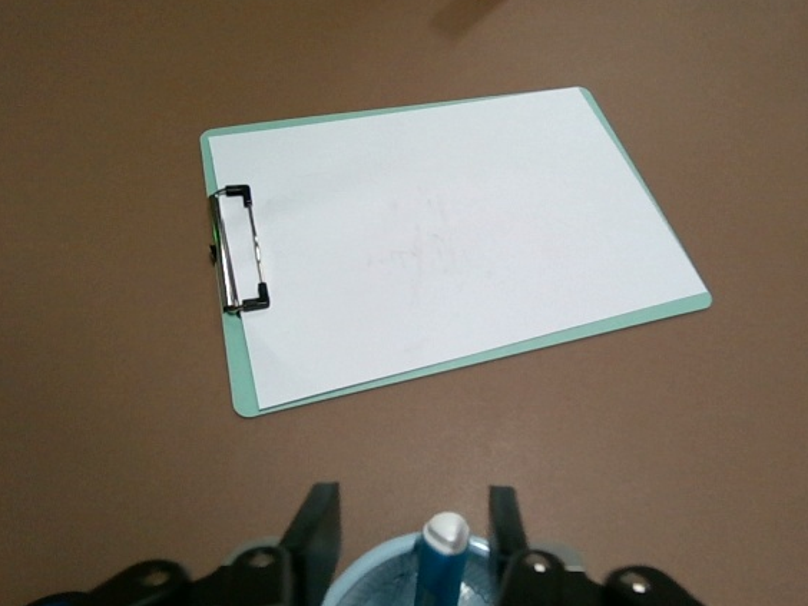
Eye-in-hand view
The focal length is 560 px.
Question: Under 1.2 inches from my fingertips to the blue marker near (441, 549)?
Answer: Yes

